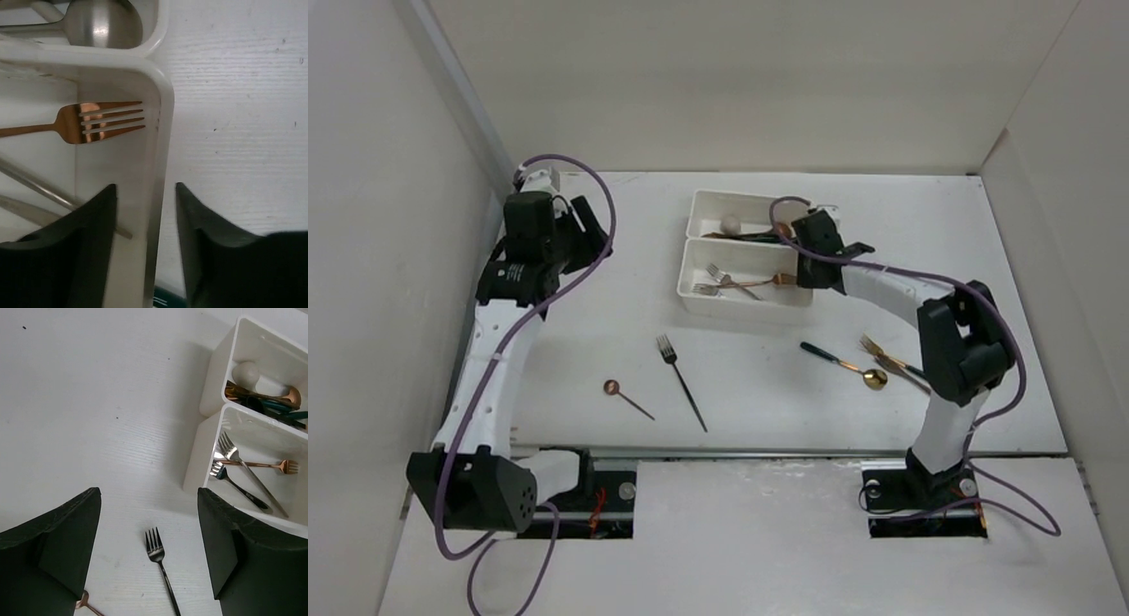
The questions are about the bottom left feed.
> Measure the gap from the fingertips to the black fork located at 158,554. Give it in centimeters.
27.1 cm
